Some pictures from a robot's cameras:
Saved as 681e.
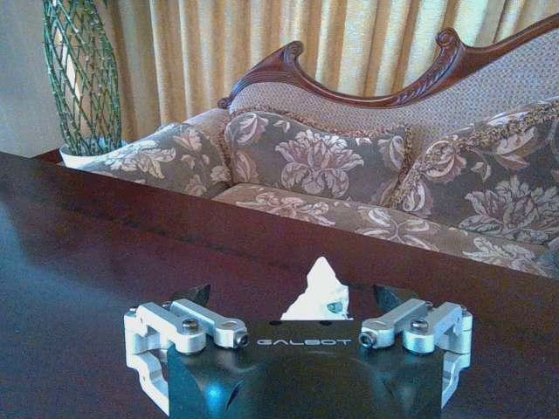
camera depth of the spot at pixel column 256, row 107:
1.33 metres
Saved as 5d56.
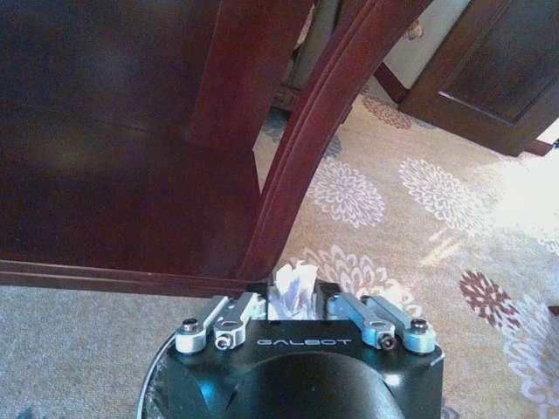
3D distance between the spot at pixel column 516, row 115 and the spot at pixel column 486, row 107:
0.18 metres
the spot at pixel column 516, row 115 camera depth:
1.79 metres
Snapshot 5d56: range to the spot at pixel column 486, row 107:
1.76 metres
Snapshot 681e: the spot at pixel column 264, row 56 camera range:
1.95 metres
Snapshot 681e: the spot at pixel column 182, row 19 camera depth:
2.00 metres
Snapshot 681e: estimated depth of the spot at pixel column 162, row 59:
2.16 metres
